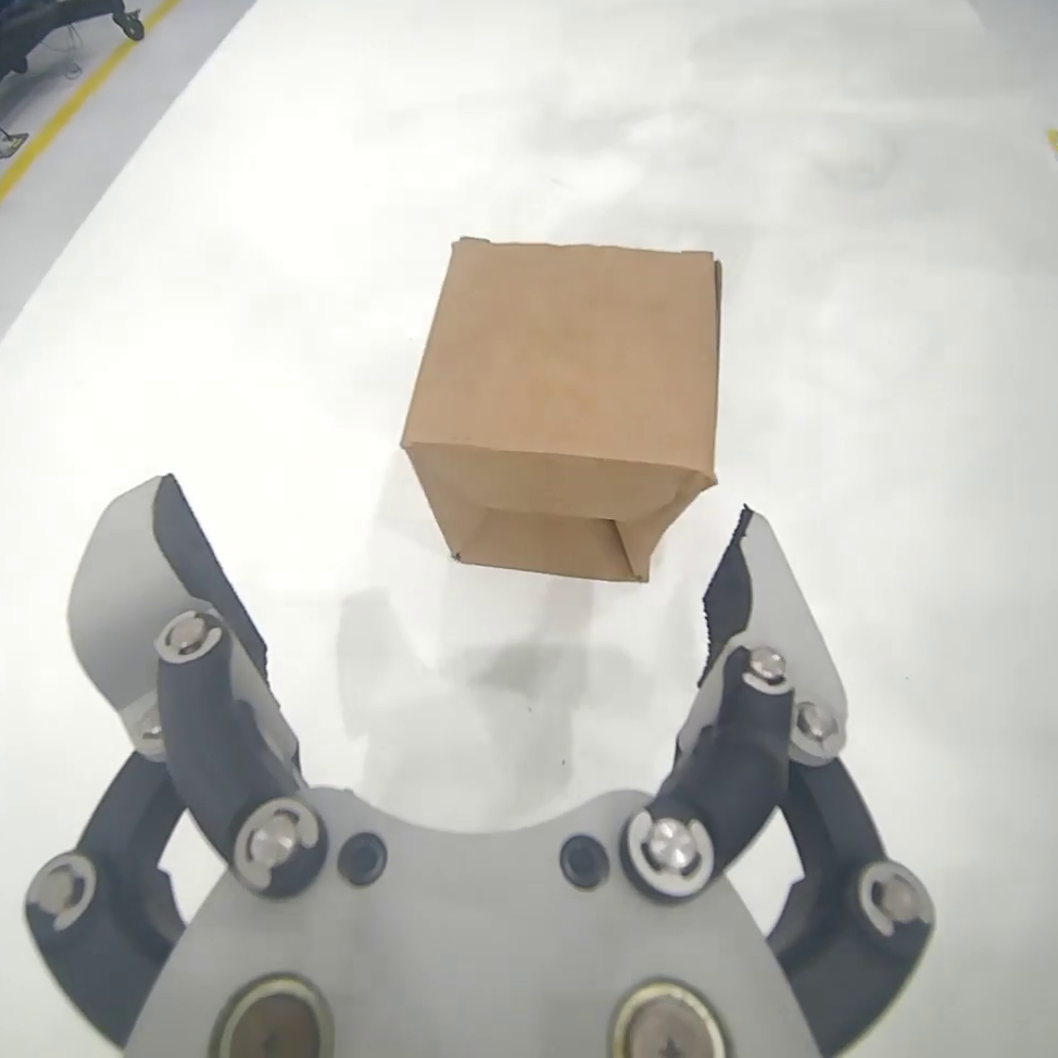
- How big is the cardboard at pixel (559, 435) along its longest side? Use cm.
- I'd say 11.3 cm.
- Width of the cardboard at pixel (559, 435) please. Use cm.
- Around 7.6 cm across.
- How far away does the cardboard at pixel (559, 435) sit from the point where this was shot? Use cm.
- The camera is 12.7 cm from the cardboard at pixel (559, 435).
